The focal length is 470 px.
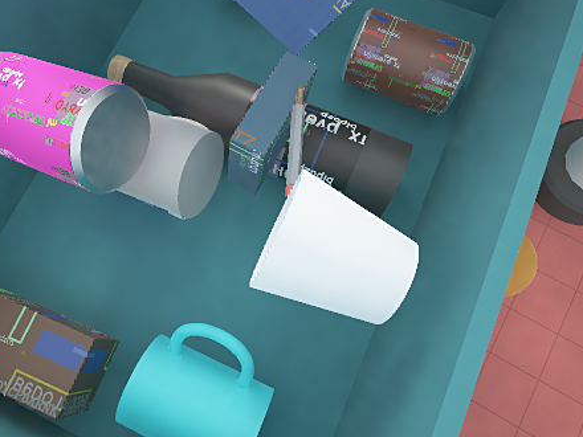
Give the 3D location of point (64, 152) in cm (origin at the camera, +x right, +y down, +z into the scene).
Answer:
(-13.7, -4.0, 27.5)

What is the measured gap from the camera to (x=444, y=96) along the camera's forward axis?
0.468 metres

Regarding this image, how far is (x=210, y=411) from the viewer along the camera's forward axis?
1.158ft

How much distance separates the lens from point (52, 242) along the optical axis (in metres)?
0.457

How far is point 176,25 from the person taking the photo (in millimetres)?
537

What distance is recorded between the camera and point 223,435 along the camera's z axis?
349 mm

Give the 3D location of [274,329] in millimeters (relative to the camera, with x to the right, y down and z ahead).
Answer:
(-16, 105, 449)

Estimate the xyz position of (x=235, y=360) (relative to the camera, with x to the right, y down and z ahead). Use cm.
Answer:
(-5.3, 13.3, 43.9)

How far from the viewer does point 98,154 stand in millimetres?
290

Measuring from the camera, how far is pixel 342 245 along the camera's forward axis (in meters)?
0.258

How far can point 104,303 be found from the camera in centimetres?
44.4

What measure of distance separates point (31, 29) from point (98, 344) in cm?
27.5

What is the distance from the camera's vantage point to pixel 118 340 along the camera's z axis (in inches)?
16.90
